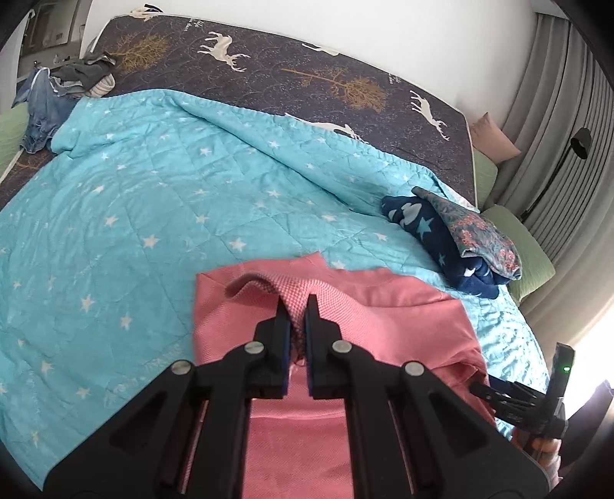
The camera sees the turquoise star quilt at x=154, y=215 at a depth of 0.314 m.
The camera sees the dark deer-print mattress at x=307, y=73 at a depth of 0.750 m.
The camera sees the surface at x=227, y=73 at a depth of 0.673 m.
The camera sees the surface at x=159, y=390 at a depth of 0.051 m.
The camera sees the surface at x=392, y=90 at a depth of 0.847 m.
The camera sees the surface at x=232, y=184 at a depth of 0.482 m.
